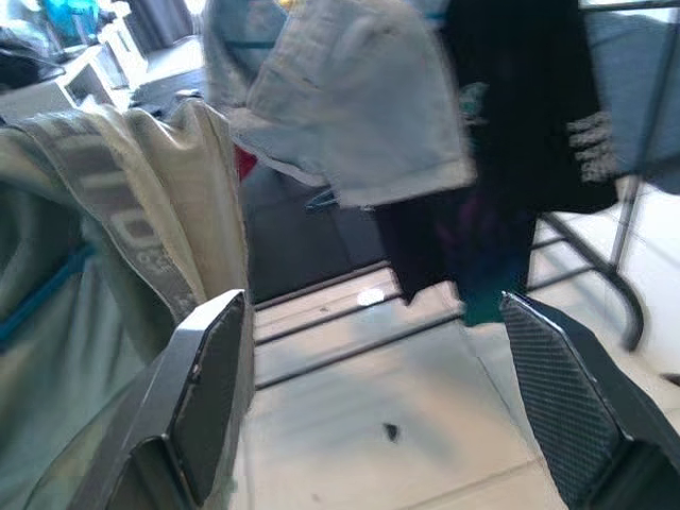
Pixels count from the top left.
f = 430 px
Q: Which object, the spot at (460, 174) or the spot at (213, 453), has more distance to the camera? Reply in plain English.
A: The spot at (460, 174), by depth.
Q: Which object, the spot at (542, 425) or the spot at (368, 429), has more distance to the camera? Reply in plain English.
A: The spot at (368, 429), by depth.
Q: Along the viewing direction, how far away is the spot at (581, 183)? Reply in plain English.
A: Close to 479 millimetres.
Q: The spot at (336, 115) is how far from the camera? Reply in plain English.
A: Around 453 millimetres.
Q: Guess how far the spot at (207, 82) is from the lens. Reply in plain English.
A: Estimated at 477 millimetres.
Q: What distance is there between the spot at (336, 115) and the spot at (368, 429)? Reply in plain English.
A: Looks like 655 millimetres.
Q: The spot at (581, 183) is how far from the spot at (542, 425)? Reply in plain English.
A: Close to 462 millimetres.
